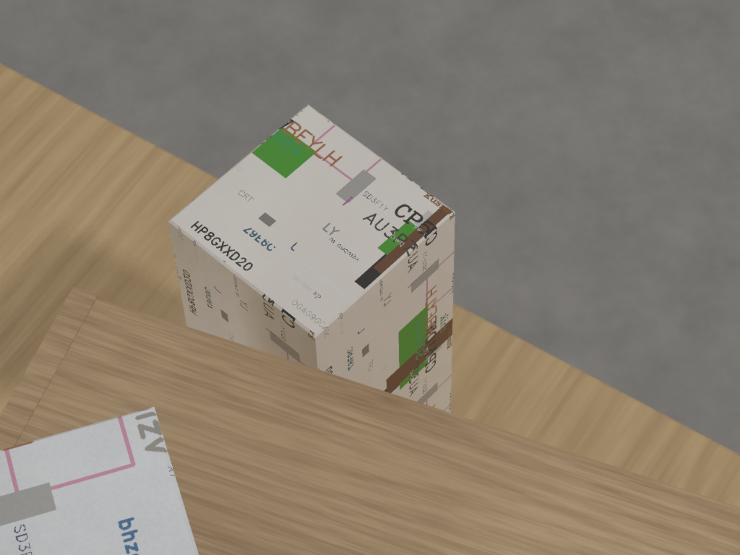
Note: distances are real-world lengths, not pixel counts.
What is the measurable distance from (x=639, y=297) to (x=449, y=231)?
4.163 ft

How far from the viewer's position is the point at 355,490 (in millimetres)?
499

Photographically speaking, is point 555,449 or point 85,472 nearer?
point 85,472

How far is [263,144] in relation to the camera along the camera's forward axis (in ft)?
2.267

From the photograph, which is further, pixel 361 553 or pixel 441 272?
pixel 441 272

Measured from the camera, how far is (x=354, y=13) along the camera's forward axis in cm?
213.3

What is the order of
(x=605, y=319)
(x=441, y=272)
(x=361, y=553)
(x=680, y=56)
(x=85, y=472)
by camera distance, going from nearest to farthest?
1. (x=85, y=472)
2. (x=361, y=553)
3. (x=441, y=272)
4. (x=605, y=319)
5. (x=680, y=56)

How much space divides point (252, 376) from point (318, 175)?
0.176 m

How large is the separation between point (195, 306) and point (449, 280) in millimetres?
89

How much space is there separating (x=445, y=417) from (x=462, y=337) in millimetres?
358

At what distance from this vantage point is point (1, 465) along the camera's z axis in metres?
0.426

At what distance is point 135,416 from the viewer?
1.418ft

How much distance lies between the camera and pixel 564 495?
49.7 centimetres

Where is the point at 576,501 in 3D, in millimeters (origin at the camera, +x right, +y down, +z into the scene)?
(50, 55, 496)

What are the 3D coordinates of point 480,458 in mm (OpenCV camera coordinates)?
(27, 45, 503)

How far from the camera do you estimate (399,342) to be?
70.3cm

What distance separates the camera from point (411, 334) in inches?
27.86

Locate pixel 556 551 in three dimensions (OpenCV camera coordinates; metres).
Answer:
(0.045, 0.066, 0.489)

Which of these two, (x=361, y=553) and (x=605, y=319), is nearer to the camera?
(x=361, y=553)

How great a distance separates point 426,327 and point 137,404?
216mm

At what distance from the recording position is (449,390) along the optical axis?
30.29 inches

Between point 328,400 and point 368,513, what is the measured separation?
0.110 feet

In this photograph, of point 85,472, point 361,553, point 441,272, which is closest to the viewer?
point 85,472
